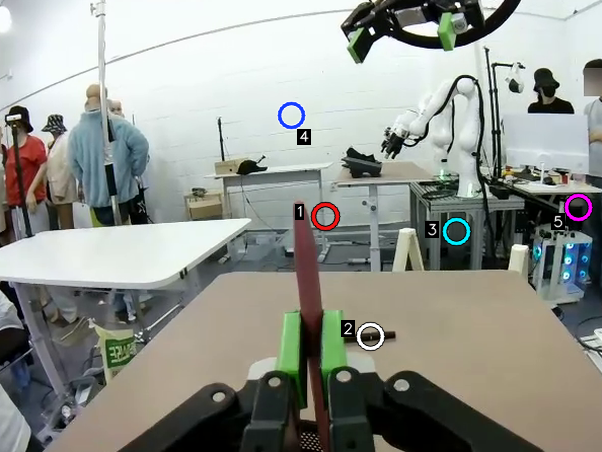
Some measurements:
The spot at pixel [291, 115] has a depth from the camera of 4.1 m.
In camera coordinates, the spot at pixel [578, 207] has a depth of 2.2 m.
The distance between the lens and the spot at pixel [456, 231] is 2.7 m.
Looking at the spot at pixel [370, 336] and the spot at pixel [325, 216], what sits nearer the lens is the spot at pixel [370, 336].
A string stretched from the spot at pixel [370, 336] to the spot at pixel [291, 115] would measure 3.9 m.
